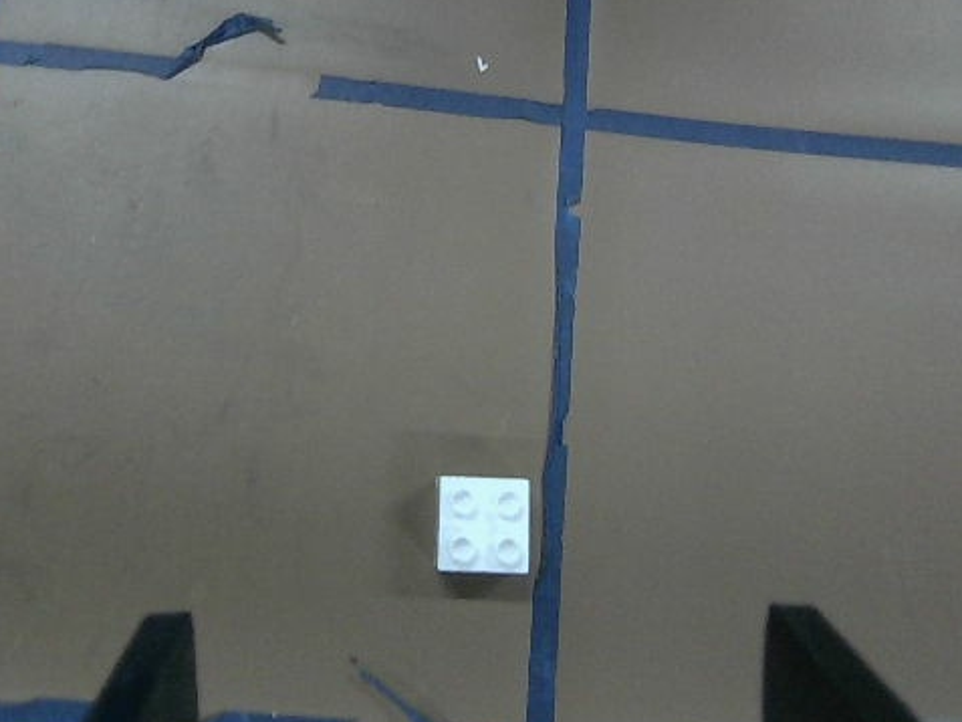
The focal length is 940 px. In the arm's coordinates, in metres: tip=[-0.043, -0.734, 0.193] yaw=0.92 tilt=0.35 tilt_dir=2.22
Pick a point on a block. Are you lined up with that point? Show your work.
Block: at (485, 511)
Going straight down, the gripper lands at: (393, 570)
Offset right in the picture ≈ 0.030 m
Offset up in the picture ≈ 0.020 m
Picture right, in the arm's axes = (cos(yaw), sin(yaw)) = (cos(0.92), sin(0.92)) = (0.606, 0.796)
Picture up, in the arm's axes = (-sin(yaw), cos(yaw)) = (-0.796, 0.606)
Move = offset right × picture right + offset up × picture up = 0.030 × (0.606, 0.796) + 0.020 × (-0.796, 0.606) = (0.002, 0.036) m
Target = tip + move = (-0.043, -0.734) + (0.002, 0.036) = (-0.041, -0.698) m
Distance to move = √(0.002² + 0.036²) = 0.036 m
Lined up (within 0.02 m)? 0.036 ≥ 0.02, so no
